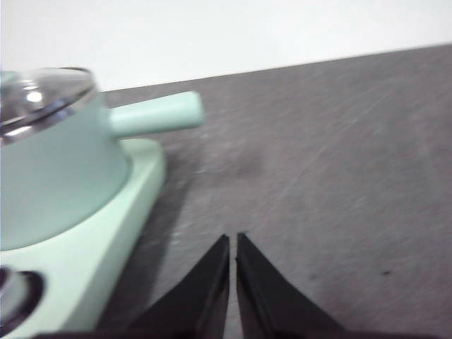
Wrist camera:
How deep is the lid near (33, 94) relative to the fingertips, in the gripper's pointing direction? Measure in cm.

16.7 centimeters.

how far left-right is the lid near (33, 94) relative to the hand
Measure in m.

Left: 0.165 meters.

